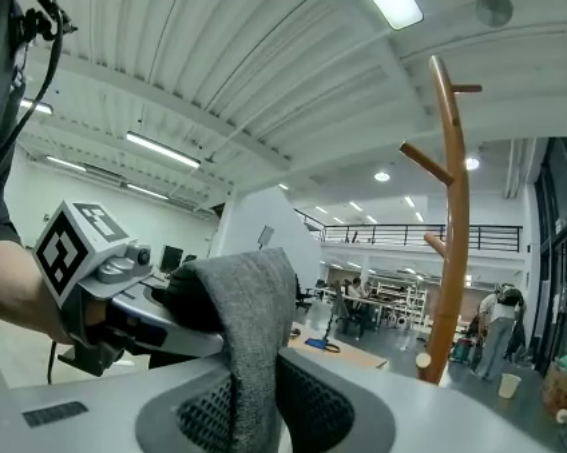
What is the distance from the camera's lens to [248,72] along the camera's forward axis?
162.8 centimetres

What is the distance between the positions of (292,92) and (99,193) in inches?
187.62

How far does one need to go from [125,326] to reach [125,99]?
3.154m

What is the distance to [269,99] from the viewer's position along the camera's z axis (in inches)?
75.88

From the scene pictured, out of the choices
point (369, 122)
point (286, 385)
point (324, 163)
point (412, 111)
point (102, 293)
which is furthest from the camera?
point (324, 163)

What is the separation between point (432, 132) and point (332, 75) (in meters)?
0.966

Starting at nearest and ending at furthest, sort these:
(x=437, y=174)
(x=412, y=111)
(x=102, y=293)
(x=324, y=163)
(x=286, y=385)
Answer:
1. (x=286, y=385)
2. (x=102, y=293)
3. (x=437, y=174)
4. (x=412, y=111)
5. (x=324, y=163)

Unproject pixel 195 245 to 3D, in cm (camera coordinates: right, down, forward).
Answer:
(-222.8, 44.2, 486.5)

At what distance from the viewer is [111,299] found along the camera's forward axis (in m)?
0.126

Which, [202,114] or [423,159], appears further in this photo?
[202,114]

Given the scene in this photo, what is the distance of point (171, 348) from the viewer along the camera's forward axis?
0.142 metres

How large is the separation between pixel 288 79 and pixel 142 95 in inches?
59.60

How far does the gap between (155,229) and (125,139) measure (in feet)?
7.191

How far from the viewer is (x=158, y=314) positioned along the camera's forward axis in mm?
140

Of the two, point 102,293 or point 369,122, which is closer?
point 102,293

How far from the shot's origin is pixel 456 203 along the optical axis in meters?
0.239

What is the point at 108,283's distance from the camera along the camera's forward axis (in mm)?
134

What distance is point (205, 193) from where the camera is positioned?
459.2 cm

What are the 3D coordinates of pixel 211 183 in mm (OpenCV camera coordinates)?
(-1459, -903, 4030)

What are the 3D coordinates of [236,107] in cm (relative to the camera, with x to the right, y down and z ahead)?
(-51.1, -133.3, 209.4)

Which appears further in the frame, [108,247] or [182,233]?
[182,233]

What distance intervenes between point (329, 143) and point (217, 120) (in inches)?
53.73

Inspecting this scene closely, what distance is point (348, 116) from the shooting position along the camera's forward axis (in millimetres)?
1946
